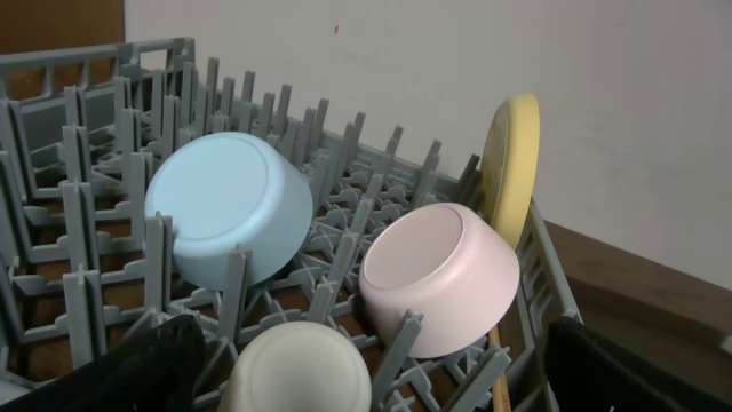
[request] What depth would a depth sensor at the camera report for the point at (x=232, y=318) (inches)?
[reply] 9.5in
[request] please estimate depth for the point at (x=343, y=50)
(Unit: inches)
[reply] 22.4in
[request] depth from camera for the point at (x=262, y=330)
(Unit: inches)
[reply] 10.6in
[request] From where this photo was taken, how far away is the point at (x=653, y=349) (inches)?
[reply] 15.9in
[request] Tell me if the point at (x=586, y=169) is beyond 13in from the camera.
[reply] yes
